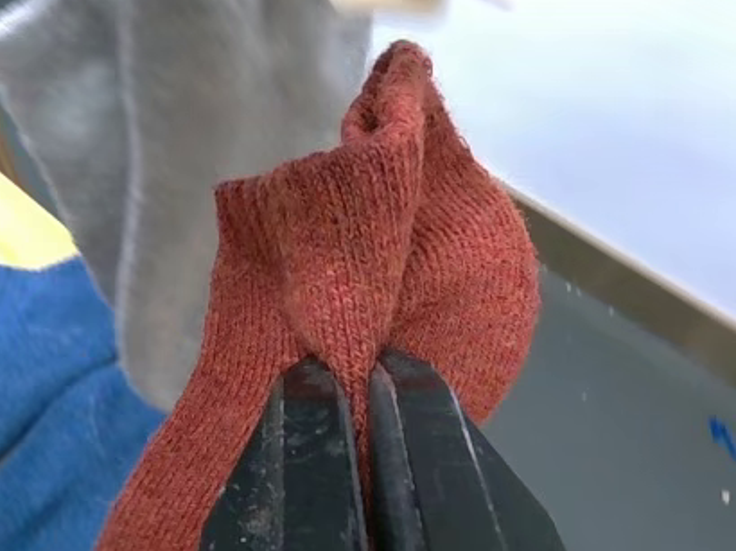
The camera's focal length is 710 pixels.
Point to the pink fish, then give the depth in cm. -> I don't see a pink fish.
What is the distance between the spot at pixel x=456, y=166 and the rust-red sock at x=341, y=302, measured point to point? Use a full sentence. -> The 3D distance between the spot at pixel x=456, y=166 and the rust-red sock at x=341, y=302 comes to 3.6 cm.
